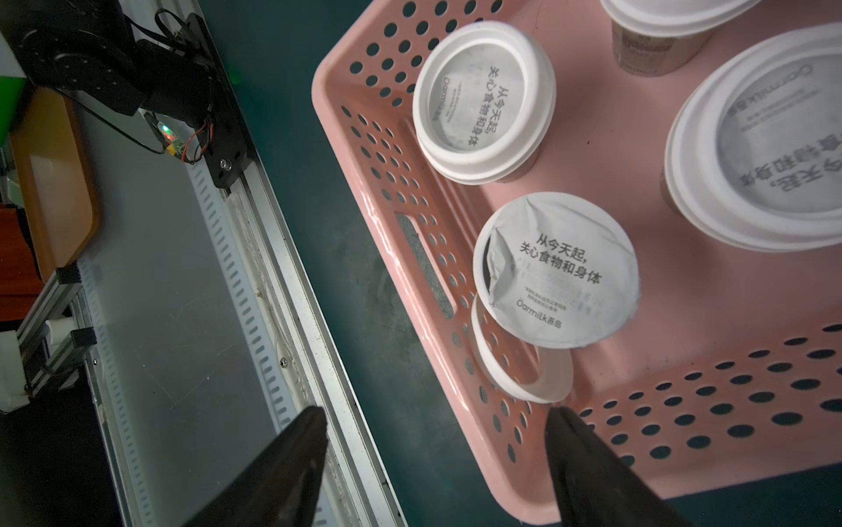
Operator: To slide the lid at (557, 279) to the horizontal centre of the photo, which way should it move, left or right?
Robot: left
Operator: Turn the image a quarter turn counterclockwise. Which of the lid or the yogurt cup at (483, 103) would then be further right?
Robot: the lid
